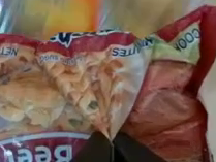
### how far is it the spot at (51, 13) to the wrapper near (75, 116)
9.3 centimeters

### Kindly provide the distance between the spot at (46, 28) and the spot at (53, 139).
9.5 centimeters

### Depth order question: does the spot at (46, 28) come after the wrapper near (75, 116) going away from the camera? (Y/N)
Y

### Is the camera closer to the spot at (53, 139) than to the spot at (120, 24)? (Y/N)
Y

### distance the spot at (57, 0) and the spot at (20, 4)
3.2 centimeters

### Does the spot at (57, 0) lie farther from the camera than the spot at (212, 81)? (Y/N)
N

